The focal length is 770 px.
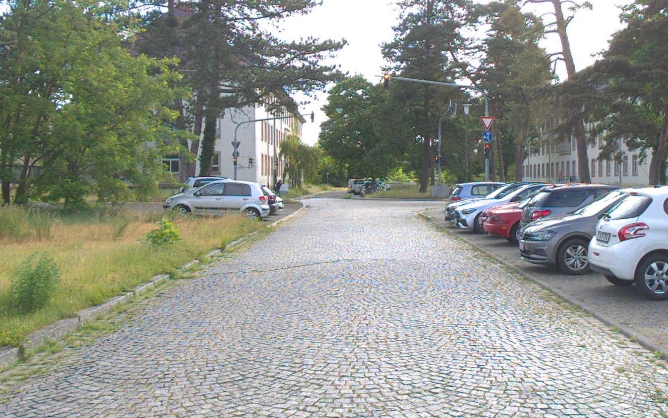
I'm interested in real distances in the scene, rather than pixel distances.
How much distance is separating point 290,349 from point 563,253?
757 cm

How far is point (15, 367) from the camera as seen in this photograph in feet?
23.4

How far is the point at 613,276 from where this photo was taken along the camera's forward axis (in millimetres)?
11596

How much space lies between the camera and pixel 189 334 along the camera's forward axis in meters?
8.09

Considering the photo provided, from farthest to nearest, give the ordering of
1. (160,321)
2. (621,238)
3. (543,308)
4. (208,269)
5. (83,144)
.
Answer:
(83,144) → (208,269) → (621,238) → (543,308) → (160,321)

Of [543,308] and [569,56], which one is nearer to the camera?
[543,308]

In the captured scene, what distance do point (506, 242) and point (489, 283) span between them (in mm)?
8204

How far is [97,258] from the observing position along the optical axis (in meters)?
13.9

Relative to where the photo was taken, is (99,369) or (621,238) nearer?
(99,369)

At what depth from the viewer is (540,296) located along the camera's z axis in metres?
10.8

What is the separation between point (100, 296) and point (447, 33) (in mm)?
60315

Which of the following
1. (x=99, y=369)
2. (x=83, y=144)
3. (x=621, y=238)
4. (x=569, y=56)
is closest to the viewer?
(x=99, y=369)

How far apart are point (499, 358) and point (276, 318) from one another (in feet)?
9.67

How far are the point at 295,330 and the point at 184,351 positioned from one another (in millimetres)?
1240

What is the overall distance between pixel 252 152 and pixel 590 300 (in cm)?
6816

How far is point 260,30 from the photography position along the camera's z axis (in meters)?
51.6

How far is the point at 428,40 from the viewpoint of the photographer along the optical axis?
70424mm

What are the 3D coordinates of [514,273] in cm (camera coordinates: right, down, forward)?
(318, 109, 1339)

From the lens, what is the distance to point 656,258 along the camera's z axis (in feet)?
33.4

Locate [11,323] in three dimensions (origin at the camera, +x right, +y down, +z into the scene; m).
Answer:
(-3.24, 1.09, 8.04)

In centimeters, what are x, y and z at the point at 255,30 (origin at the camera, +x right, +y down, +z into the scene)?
(-502, -1090, 4972)

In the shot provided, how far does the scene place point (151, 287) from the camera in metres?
11.7

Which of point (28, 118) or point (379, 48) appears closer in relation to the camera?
point (28, 118)
